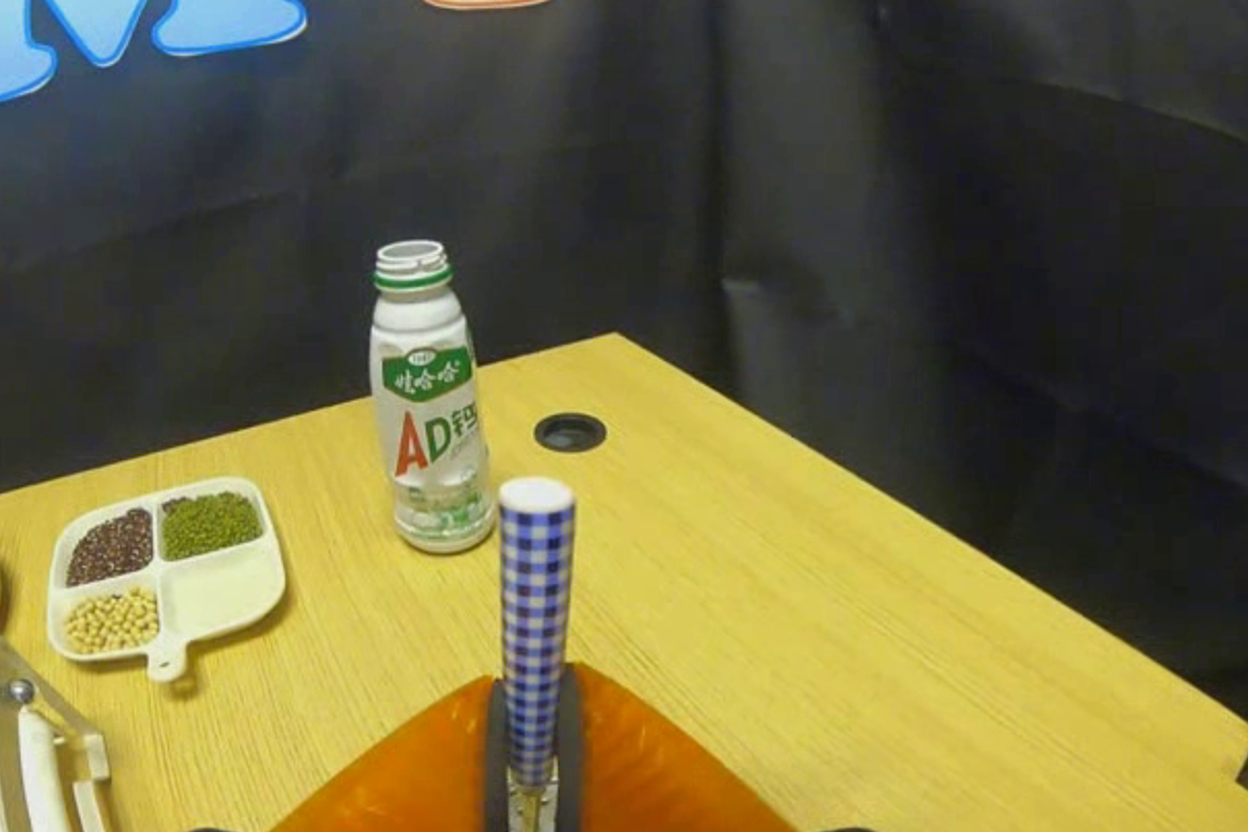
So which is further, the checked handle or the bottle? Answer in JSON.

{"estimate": "bottle"}

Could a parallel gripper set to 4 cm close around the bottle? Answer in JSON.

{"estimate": false}

